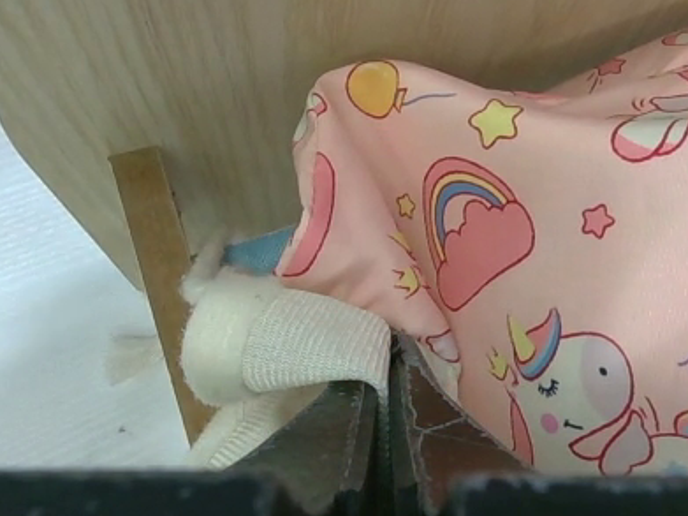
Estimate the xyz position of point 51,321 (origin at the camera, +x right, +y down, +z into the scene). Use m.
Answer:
(-0.117, 0.026, 0.285)

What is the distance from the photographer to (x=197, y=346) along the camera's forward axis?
119 millimetres

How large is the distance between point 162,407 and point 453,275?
0.176 meters

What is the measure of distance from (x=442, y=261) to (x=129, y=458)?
0.601 feet

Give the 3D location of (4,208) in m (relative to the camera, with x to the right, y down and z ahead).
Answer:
(-0.142, -0.021, 0.298)

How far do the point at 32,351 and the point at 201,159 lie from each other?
5.88 inches

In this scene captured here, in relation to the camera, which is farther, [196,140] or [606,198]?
[196,140]

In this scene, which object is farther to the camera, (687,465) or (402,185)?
(402,185)

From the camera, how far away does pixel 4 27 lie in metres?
0.122

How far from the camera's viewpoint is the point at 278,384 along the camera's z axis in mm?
117

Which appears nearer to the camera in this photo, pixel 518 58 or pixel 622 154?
pixel 622 154

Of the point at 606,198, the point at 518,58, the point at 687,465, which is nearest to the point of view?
the point at 687,465

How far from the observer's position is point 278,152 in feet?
0.605

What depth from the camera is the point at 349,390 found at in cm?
10.8

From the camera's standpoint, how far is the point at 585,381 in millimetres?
120

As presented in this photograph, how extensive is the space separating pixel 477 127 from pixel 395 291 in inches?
1.54

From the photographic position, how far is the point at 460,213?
0.142 metres

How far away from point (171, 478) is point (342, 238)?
10.8 centimetres

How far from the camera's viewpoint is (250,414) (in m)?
0.121

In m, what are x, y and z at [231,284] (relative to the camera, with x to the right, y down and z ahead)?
(-0.020, 0.005, 0.125)

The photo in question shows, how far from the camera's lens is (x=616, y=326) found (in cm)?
12.0

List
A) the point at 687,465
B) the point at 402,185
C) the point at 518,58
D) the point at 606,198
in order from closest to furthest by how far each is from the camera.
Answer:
the point at 687,465
the point at 606,198
the point at 402,185
the point at 518,58

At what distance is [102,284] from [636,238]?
0.227m
